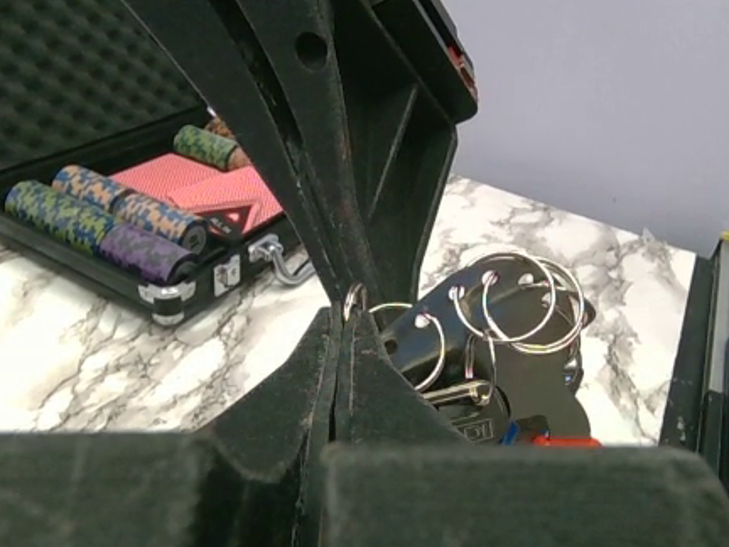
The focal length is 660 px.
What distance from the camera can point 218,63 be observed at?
0.542 feet

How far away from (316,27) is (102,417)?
12.68 inches

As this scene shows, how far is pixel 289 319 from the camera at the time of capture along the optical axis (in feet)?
1.658

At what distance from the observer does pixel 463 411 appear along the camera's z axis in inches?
6.18

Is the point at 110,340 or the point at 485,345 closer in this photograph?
the point at 485,345

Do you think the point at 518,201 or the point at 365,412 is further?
the point at 518,201

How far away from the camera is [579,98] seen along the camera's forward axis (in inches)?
28.40

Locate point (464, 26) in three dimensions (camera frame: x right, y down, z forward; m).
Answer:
(0.115, -0.282, 0.740)

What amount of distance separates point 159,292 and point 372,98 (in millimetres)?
310

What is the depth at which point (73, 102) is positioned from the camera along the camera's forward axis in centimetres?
61.7

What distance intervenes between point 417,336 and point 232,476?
0.370ft

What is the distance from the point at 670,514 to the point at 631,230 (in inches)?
31.14

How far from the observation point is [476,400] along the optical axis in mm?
157

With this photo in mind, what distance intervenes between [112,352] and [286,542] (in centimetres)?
43.1

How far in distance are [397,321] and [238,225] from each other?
17.11 inches

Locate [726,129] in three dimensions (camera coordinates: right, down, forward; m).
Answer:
(0.377, -0.150, 0.671)

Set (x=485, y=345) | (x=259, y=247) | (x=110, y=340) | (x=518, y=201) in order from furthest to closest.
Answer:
(x=518, y=201) > (x=259, y=247) > (x=110, y=340) > (x=485, y=345)

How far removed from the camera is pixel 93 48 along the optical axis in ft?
2.066

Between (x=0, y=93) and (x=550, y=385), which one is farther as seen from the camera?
(x=0, y=93)

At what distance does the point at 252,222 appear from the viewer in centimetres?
57.9

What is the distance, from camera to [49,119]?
59.6cm

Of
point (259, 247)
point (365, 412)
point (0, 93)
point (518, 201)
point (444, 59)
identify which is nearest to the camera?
point (365, 412)

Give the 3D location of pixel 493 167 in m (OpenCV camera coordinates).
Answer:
(0.158, -0.129, 0.801)
